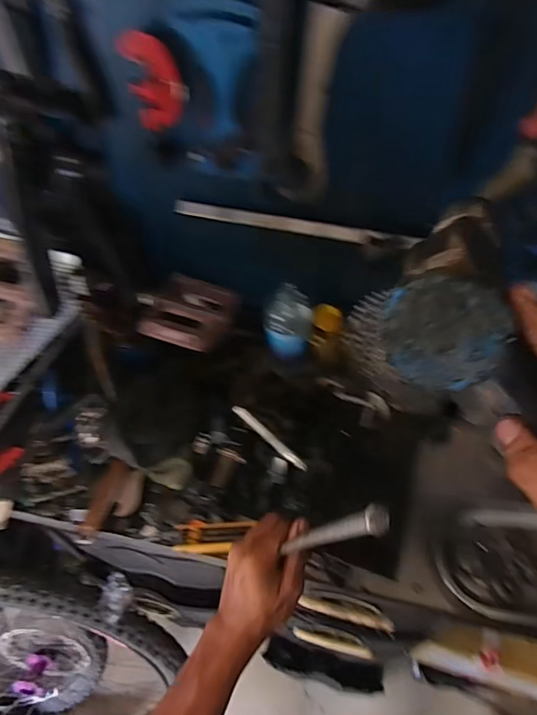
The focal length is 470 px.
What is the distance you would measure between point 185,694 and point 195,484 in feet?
0.877

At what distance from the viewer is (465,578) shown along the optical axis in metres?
0.606

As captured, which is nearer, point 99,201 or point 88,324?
point 99,201

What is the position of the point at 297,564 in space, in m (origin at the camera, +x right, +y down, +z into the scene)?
(0.027, 0.199, 0.440)

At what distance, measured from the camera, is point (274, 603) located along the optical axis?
43.3 cm

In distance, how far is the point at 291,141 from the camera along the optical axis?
599 millimetres

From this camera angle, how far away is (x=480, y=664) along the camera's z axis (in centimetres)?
87.8

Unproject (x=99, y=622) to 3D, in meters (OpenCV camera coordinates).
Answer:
(-0.305, 0.478, 0.833)

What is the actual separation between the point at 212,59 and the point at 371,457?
1.864ft

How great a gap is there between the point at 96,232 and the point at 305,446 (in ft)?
1.308

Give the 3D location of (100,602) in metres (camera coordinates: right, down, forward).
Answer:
(-0.302, 0.442, 0.831)

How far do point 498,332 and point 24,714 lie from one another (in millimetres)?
1448

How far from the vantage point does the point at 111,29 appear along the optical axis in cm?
54.0

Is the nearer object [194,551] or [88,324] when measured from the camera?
[194,551]

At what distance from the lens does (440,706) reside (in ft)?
3.793

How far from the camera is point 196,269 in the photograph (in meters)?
0.739

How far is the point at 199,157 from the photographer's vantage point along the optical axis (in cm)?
62.3

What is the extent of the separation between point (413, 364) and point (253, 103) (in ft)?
1.578

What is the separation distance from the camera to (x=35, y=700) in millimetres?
1122

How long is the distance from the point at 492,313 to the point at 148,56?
0.549 metres

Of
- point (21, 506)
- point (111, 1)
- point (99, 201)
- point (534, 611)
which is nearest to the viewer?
point (99, 201)

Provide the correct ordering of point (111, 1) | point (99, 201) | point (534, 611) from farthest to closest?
point (534, 611) → point (111, 1) → point (99, 201)
